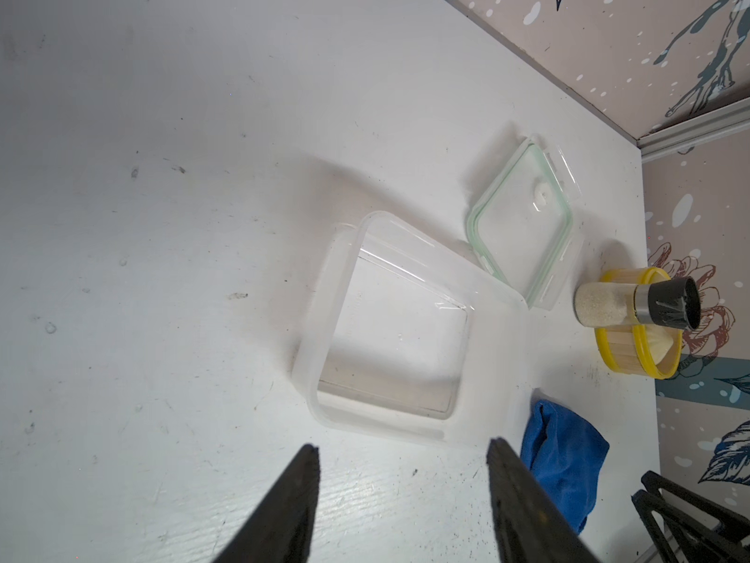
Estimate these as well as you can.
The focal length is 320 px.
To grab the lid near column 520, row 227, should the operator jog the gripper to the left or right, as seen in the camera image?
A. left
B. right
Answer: B
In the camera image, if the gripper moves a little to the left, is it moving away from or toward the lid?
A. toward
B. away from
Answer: B
